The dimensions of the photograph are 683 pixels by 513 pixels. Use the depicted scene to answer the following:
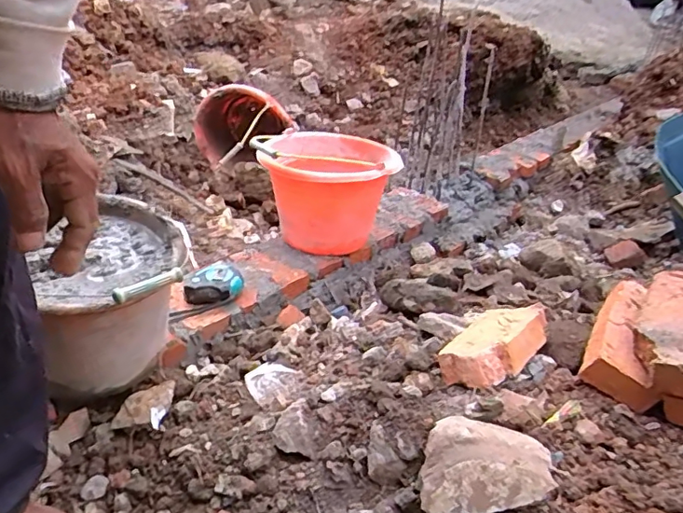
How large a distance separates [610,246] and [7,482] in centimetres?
138.3

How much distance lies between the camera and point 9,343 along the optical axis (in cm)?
51.6

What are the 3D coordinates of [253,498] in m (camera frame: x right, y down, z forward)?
(-0.097, 0.268, 0.586)

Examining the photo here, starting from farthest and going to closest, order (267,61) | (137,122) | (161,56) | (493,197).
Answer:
(267,61), (161,56), (493,197), (137,122)

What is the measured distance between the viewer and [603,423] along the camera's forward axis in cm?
52.2

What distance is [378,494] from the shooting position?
55.5cm

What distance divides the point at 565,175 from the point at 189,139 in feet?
4.087

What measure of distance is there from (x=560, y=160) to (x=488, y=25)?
0.678 meters

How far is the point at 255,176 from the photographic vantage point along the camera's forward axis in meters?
1.525

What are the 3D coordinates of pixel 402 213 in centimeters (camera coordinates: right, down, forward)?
(15.5, -11.0, 133.8)

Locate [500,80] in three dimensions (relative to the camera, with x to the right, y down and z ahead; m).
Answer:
(0.664, -0.733, 2.205)

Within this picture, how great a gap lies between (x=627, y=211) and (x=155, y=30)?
171.1 centimetres

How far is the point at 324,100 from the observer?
2.106 metres

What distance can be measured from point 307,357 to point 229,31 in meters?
1.786

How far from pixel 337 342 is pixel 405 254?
513 millimetres

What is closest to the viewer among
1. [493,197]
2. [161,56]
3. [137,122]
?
[137,122]

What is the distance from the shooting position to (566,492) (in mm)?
450

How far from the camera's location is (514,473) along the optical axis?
0.444 m

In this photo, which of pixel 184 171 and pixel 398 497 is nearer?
pixel 398 497

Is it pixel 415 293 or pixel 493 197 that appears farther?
pixel 493 197

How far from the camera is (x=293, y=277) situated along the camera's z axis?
101.9 cm

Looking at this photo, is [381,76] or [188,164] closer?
[188,164]

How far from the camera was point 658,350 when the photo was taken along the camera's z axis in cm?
51.8
